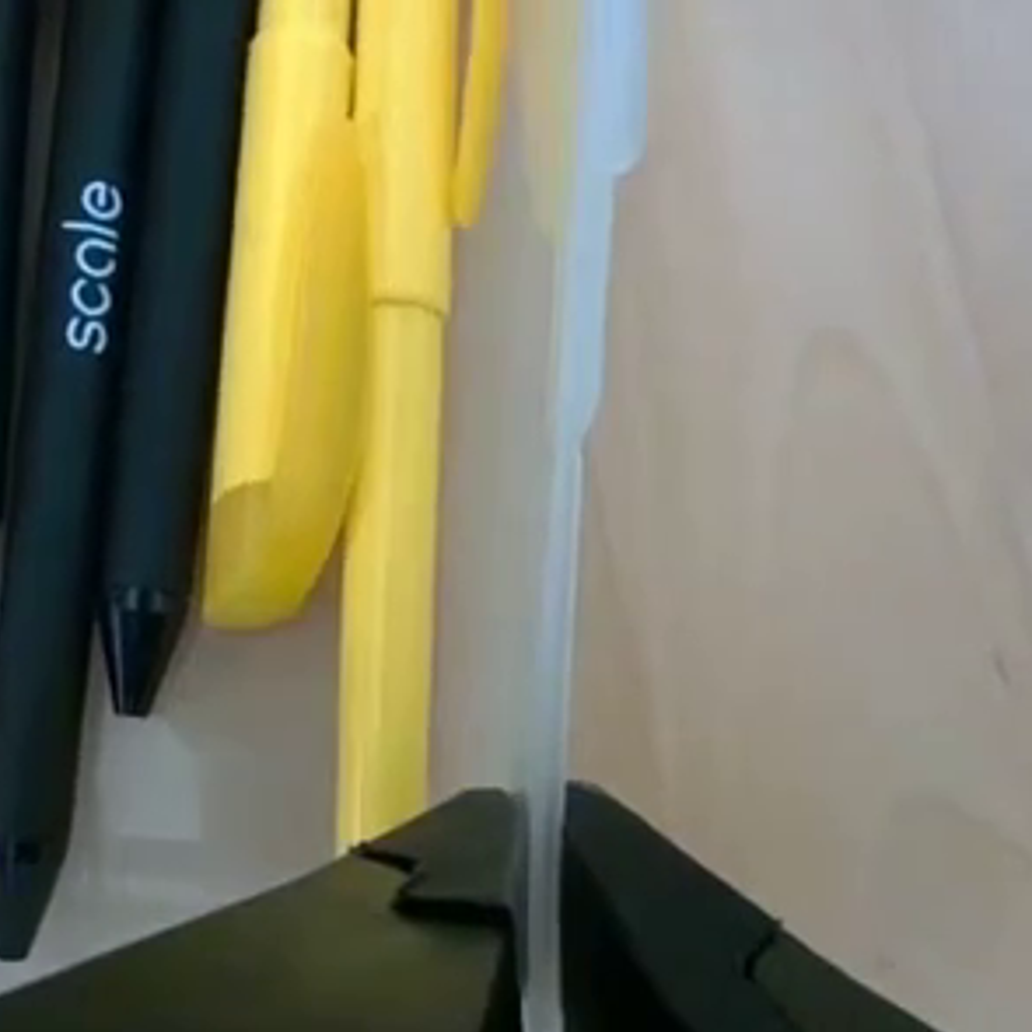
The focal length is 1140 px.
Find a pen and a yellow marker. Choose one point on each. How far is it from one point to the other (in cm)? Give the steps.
Pen: pixel (54, 547), depth ~ 12.1 cm
Yellow marker: pixel (285, 449), depth ~ 11.4 cm
Gap across the image ~ 2.7 cm
Depth gap = 12.1 - 11.4 = 0.7 cm
Distance = sqrt(gap across the image**2 + depth gap**2) = sqrt(2.7**2 + 0.7**2) = 2.8 cm
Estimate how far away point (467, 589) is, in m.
0.128
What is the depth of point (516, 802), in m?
0.102
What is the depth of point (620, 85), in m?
0.131
